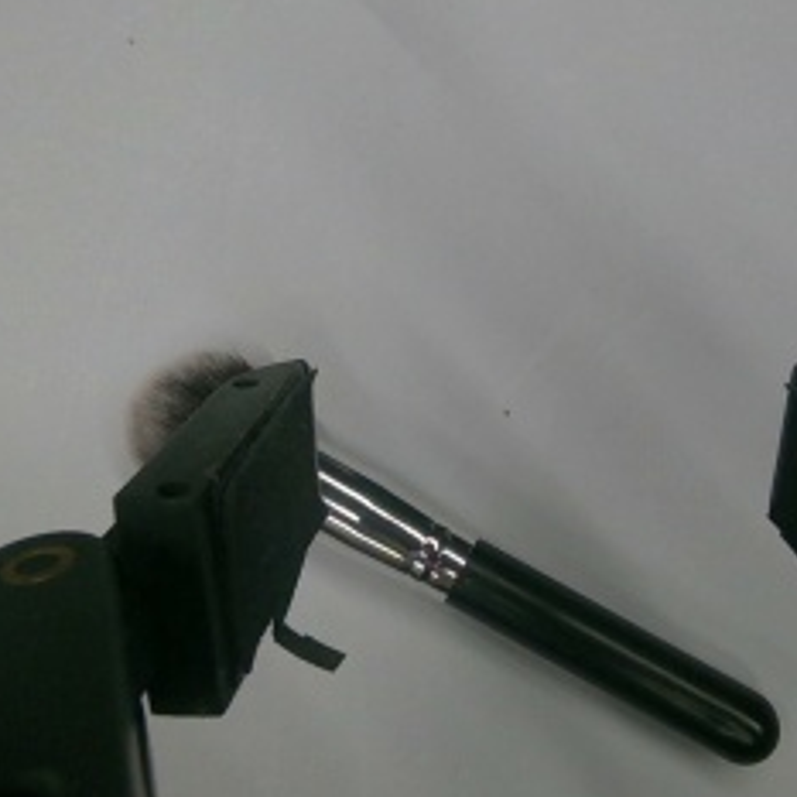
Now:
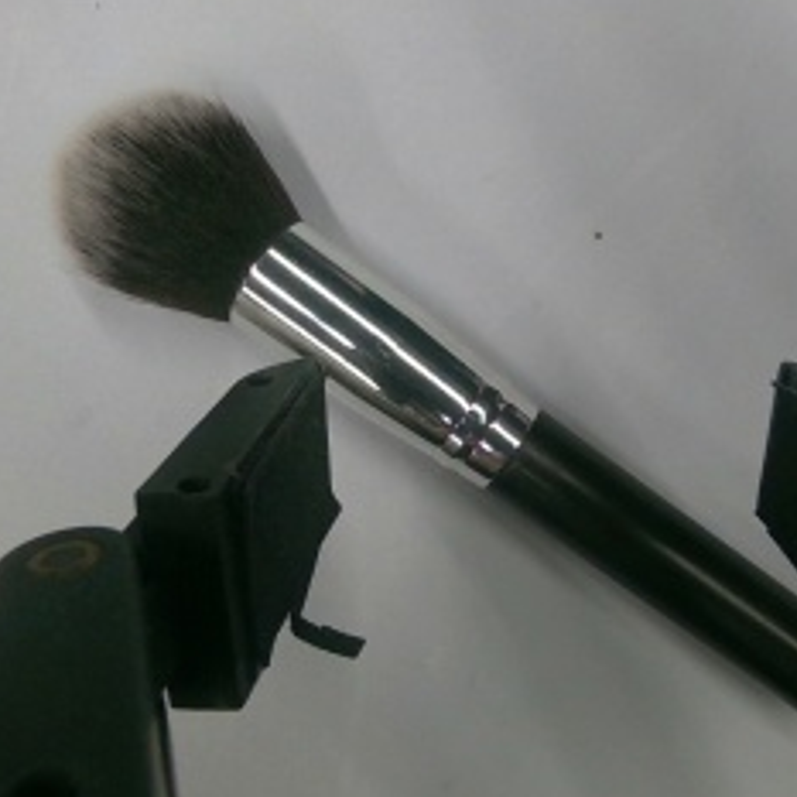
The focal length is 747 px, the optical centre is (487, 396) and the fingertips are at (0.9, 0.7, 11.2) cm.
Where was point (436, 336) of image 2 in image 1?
[397, 494]
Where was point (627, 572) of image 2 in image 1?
[558, 650]
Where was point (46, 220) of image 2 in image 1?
[121, 443]
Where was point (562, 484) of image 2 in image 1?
[500, 588]
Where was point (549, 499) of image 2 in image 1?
[490, 601]
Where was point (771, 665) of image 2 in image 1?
[676, 709]
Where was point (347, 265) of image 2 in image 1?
[333, 453]
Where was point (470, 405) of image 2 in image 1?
[426, 539]
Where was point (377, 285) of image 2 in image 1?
[356, 465]
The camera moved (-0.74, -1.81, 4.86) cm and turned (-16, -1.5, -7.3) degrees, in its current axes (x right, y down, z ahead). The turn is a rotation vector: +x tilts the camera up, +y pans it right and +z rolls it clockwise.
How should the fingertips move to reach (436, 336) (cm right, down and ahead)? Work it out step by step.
Same point in image 1: (397, 494)
Lens distortion: small
Corrected for the turn = (397, 494) rotated by (16, 1.5, 7.3) degrees = (418, 274)
Disparity in y = 274 - 336 = -62 px
Pixels from centre = 274 - 396 = -122 px
Depth = (focal length * move down - pixels from centre * move ahead) / disparity = (747 * (-1.81) - (-122) * 4.86) / (-62) = (-1352.07 - (-592.92)) / (-62) = -759.15 / (-62) = 12.2 cm
Right of the camera = (x - centre x) * depth / focal length = (436 - 487) * 12.2 / 747 = -0.8 cm
Down from the camera = (y - centre y) * depth / focal length = (336 - 396) * 12.2 / 747 = -1.0 cm
From the fingertips = (right, down, depth) - fingertips = (-0.8, -1.0, 12.2) - (0.9, 0.7, 11.2) = (-1.7, -1.7, 1.0) cm
Is that point where the fingertips would close? maybe
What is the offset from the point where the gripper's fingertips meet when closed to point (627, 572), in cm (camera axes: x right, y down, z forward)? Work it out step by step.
Same point in image 1: (558, 650)
Lens distortion: small
Corrected for the turn = (558, 650) rotated by (16, 1.5, 7.3) degrees = (555, 441)
Disparity in y = 441 - 572 = -131 px
Pixels from centre = 441 - 396 = 45 px
Depth = (focal length * move down - pixels from centre * move ahead) / disparity = (747 * (-1.81) - 45 * 4.86) / (-131) = (-1352.07 - 218.7) / (-131) = -1570.77 / (-131) = 12.0 cm
Right of the camera = (x - centre x) * depth / focal length = (627 - 487) * 12.0 / 747 = 2.2 cm
Down from the camera = (y - centre y) * depth / focal length = (572 - 396) * 12.0 / 747 = 2.8 cm
From the fingertips = (right, down, depth) - fingertips = (2.2, 2.8, 12.0) - (0.9, 0.7, 11.2) = (1.3, 2.1, 0.8) cm
Is that point where the fingertips would close? no
